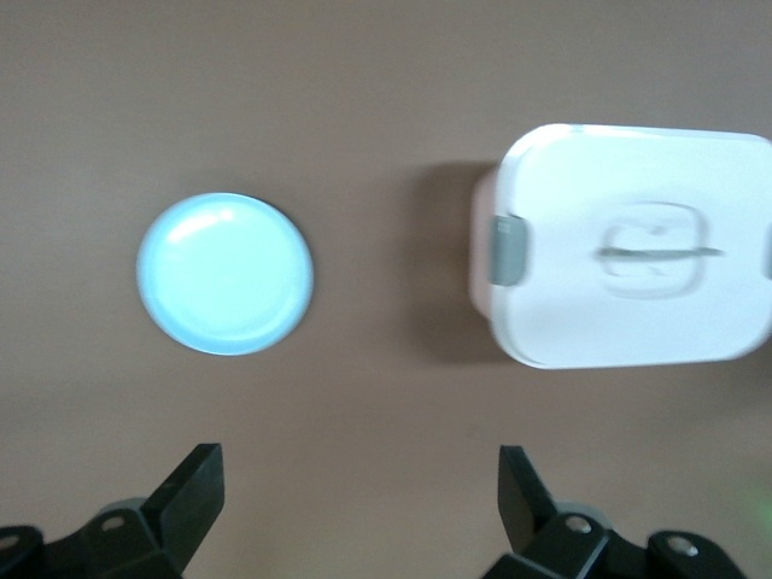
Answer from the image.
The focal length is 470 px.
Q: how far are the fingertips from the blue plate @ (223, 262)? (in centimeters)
Around 42.5 cm, I'd say.
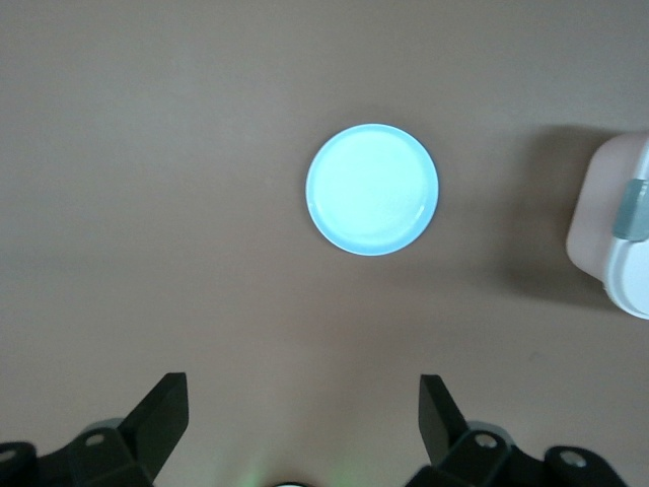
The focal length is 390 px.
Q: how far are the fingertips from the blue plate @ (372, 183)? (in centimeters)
Around 43.5 cm, I'd say.
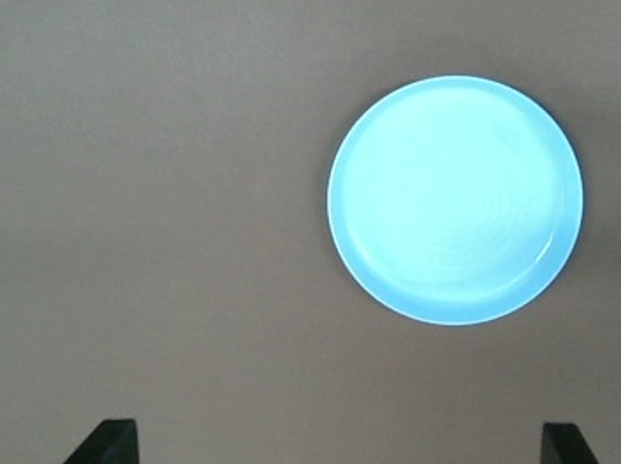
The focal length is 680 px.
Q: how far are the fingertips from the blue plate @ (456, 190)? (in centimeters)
Around 35.6 cm, I'd say.
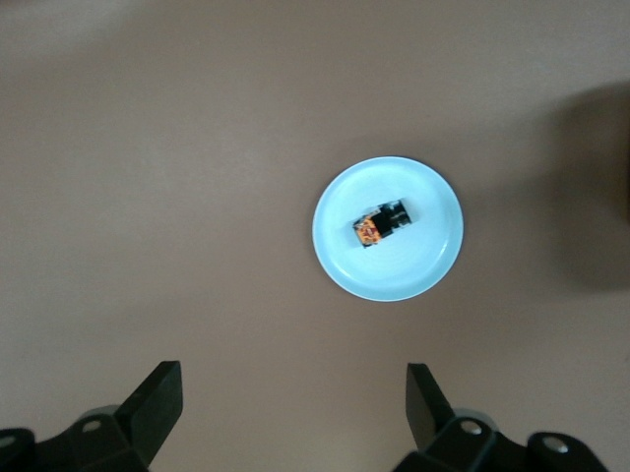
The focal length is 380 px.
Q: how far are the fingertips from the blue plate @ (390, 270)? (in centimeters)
Around 35.4 cm, I'd say.
